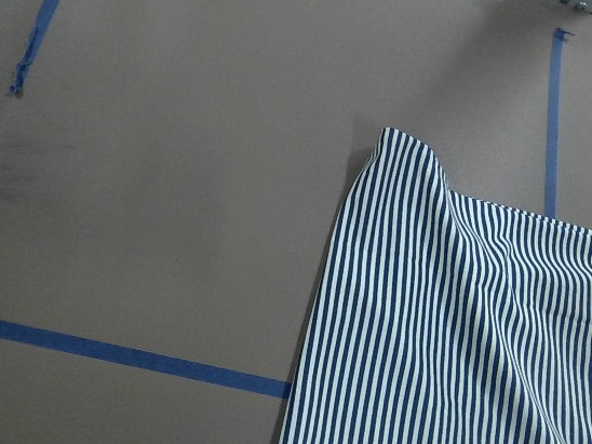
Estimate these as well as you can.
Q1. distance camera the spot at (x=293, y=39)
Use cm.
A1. 38.9 cm

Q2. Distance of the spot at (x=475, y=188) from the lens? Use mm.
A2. 386 mm

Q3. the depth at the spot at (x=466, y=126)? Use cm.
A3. 39.8 cm

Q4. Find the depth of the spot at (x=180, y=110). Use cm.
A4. 35.3 cm

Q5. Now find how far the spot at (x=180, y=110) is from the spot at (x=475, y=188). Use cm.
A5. 22.7 cm

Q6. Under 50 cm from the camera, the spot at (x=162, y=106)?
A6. yes

